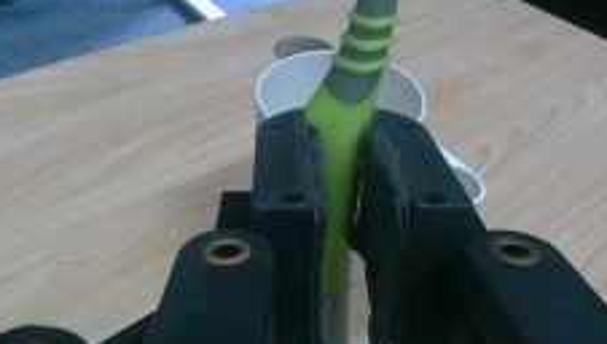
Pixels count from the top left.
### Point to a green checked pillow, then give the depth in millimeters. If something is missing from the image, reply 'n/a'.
n/a

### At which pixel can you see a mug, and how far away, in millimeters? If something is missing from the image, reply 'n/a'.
(291,90), 286 millimetres

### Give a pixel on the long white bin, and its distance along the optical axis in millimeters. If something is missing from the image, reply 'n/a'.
n/a

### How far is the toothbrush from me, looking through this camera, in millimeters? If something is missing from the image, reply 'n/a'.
about 99 millimetres

